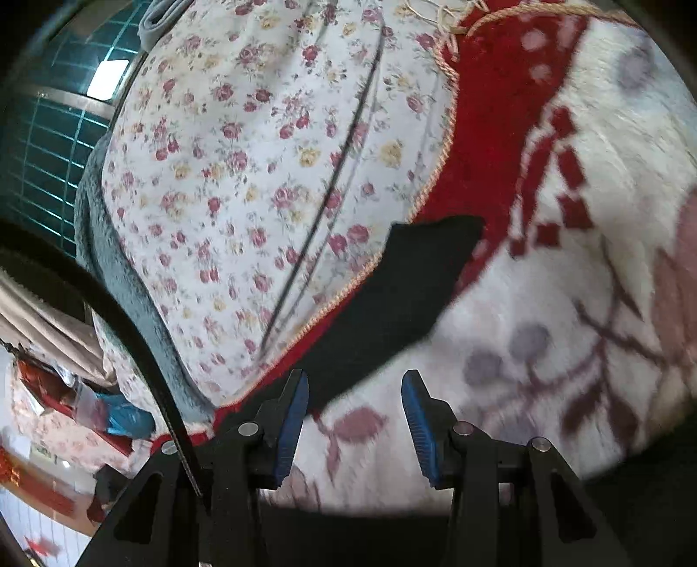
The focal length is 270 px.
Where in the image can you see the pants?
[370,536]

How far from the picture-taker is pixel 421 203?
0.870 feet

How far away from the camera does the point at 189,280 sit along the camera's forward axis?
407mm

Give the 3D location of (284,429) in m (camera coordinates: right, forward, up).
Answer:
(-0.022, 0.083, -0.041)

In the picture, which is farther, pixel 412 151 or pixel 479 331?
pixel 412 151

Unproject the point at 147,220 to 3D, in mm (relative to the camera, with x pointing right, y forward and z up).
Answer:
(-362, 360, 160)

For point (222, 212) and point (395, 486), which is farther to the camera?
point (222, 212)

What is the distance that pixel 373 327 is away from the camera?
0.23 meters

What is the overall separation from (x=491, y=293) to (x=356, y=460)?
0.15 m

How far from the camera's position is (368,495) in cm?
15.0

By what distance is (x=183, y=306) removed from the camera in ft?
1.42

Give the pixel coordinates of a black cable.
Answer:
(130,340)

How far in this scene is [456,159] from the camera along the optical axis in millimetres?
215

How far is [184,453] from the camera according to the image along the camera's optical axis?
0.06 meters

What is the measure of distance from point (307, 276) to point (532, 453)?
1.002 feet

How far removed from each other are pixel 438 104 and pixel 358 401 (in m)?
0.30

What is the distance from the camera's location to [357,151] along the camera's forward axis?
0.820ft

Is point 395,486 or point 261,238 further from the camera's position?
point 261,238

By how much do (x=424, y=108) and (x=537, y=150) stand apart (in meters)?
0.14
